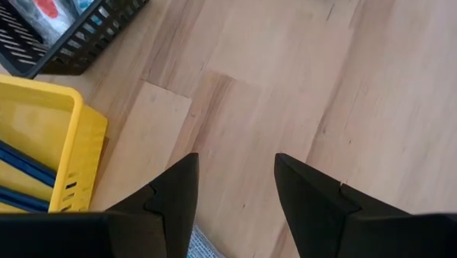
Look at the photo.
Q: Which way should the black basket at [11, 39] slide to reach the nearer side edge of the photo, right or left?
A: left
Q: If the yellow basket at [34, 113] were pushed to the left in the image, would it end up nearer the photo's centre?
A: no
